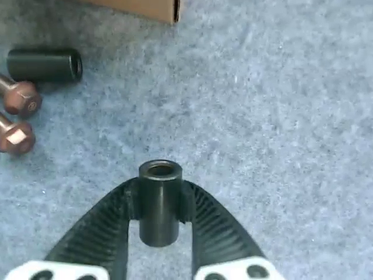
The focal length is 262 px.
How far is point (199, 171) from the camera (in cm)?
15.6
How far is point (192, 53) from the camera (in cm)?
16.0
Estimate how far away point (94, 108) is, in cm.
15.7
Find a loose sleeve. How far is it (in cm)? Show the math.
Position in the image: (44, 64)
Edge pixels: (44, 82), (45, 47)
Size in pixels = sqrt((45 - 44)^2 + (82 - 47)^2) = 35 px
True size ≈ 2.0 cm
Depth = focal length * true size / size in pixels = 262 * 2.0 / 35 = 15.0 cm
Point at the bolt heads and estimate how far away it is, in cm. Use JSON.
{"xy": [18, 96], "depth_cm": 14.2}
